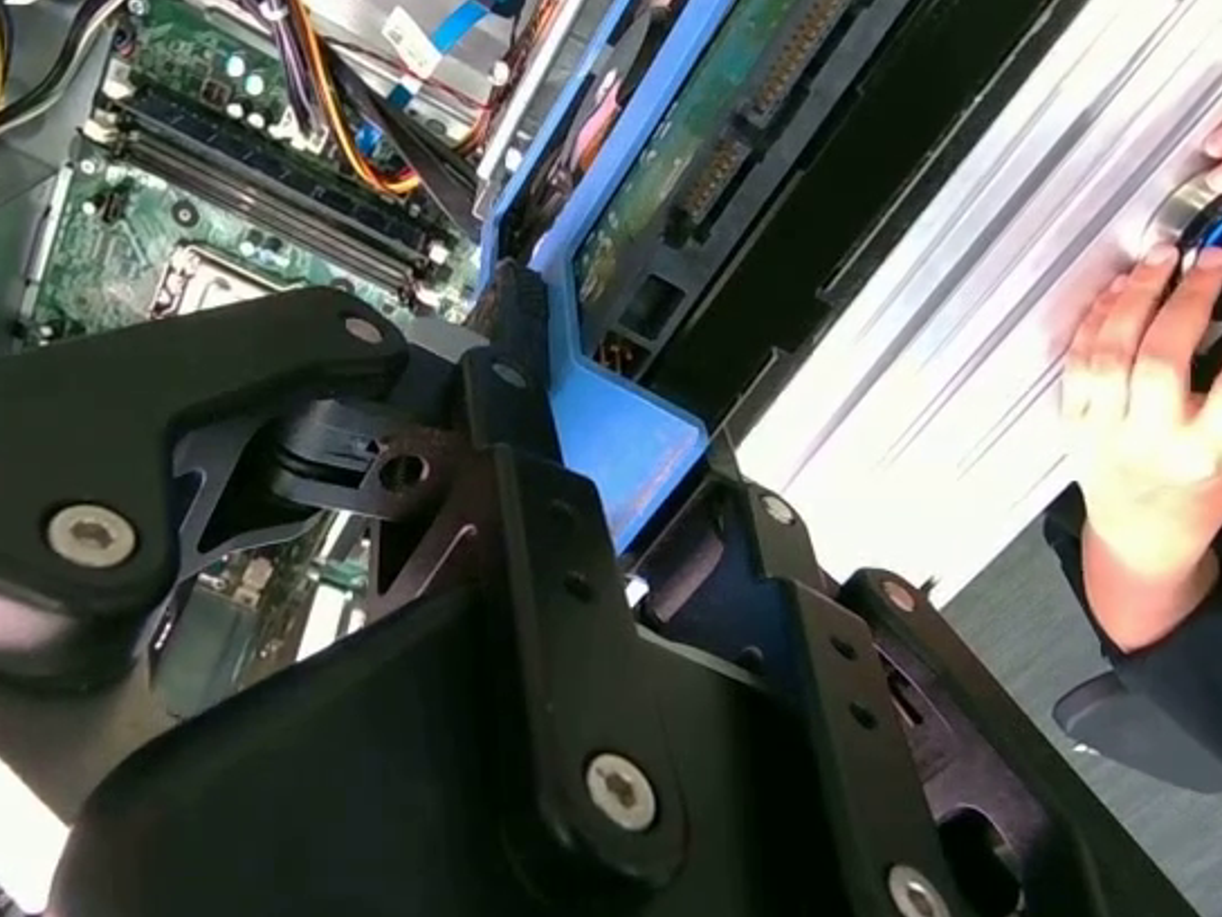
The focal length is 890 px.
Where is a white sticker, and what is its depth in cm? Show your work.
Pixel: (403, 32)
Edge pixels: (389, 15), (432, 70)
Apparent size = √((432 − 389)² + (70 − 15)²) = 70 px
Actual size ≈ 2.6 cm
Distance from the camera = focal length × actual size / apparent size = 890 × 2.6 / 70 = 33.1 cm
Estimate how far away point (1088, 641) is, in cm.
167.8
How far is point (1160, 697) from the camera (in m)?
0.60
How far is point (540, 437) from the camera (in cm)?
11.0
